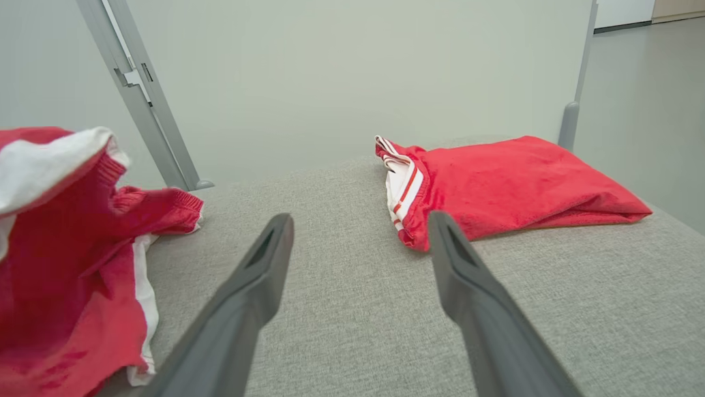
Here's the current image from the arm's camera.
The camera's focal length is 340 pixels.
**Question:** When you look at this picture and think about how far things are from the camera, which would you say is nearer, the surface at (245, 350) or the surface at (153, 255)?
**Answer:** The surface at (245, 350).

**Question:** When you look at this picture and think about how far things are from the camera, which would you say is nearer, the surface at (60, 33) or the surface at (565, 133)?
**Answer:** The surface at (60, 33).

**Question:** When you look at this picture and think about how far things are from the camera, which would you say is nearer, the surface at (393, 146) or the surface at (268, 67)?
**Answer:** The surface at (393, 146).

